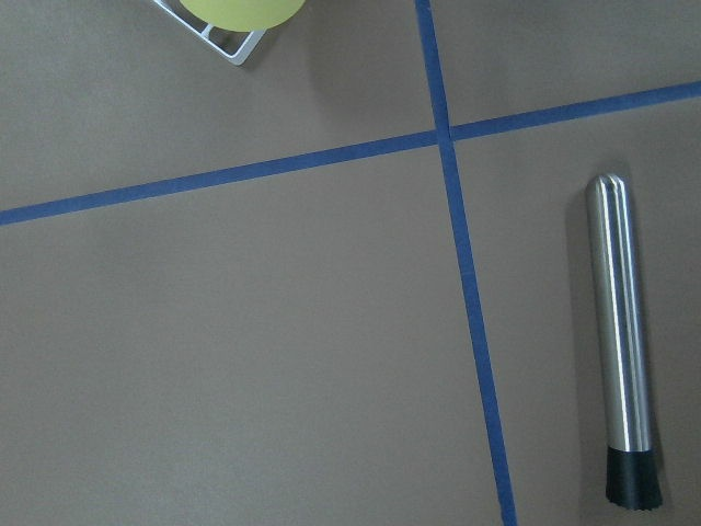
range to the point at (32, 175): 0.36 meters.
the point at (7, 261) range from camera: 0.36 meters.
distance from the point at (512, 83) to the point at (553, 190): 0.08 meters.
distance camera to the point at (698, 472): 0.34 meters.
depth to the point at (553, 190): 0.34 meters.
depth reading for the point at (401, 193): 0.34 meters.
